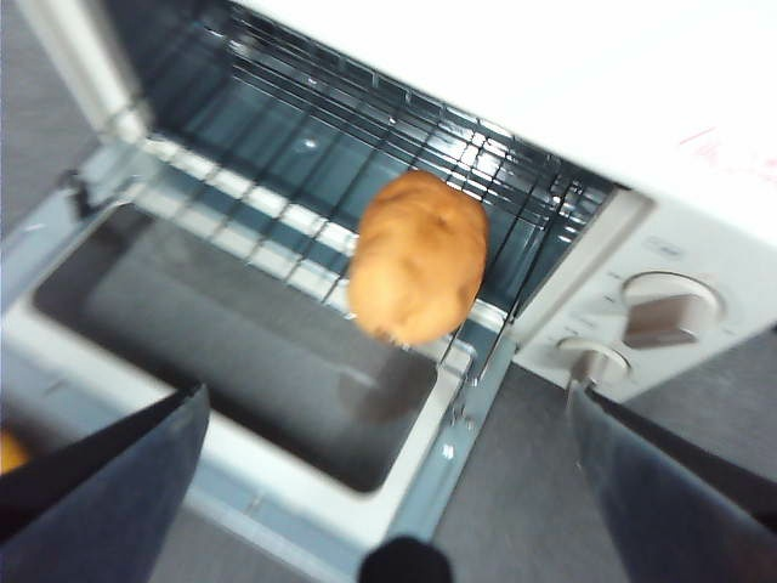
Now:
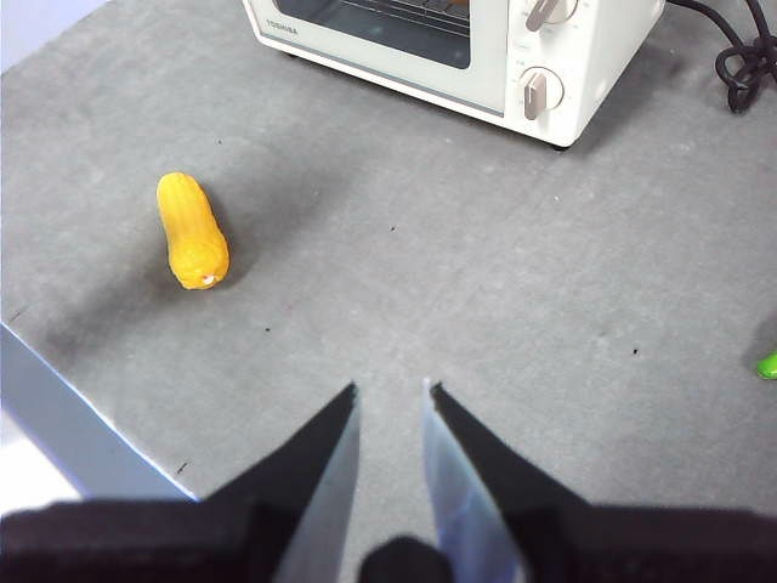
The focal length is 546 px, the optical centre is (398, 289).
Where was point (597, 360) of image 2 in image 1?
out of view
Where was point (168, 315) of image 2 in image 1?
out of view
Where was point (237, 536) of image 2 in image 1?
on the gripper
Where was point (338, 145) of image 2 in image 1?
[255, 350]
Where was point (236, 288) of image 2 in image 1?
out of view
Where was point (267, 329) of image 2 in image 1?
out of view
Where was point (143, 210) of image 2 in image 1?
out of view
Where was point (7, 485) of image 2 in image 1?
out of view
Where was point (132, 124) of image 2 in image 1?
out of view
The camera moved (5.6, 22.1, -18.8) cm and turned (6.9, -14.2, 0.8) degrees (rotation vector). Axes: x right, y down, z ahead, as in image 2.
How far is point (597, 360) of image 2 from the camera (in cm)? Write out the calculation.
Same point in image 1: out of view, so can't triangulate
Estimated depth ≈ 38.9 cm
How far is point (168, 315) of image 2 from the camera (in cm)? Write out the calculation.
Same point in image 1: out of view, so can't triangulate
Estimated depth ≈ 44.9 cm
